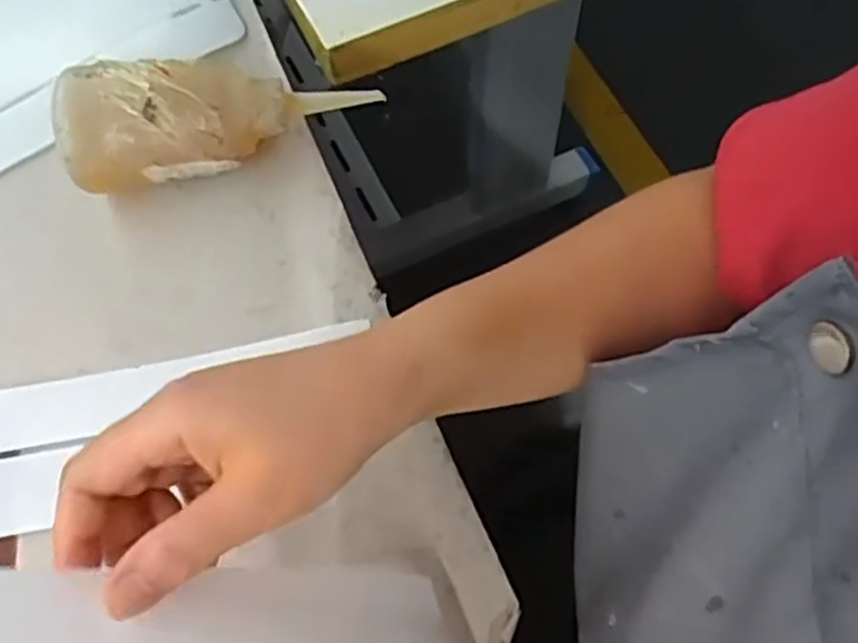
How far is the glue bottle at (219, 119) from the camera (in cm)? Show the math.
Edge pixels: (52, 100), (386, 100)
True size ≈ 17.4 cm
Size in pixels = 386 − 52 = 334 px
Focal length ≈ 770 px
Depth = focal length × true size / size in pixels = 770 × 17.4 / 334 = 40.1 cm
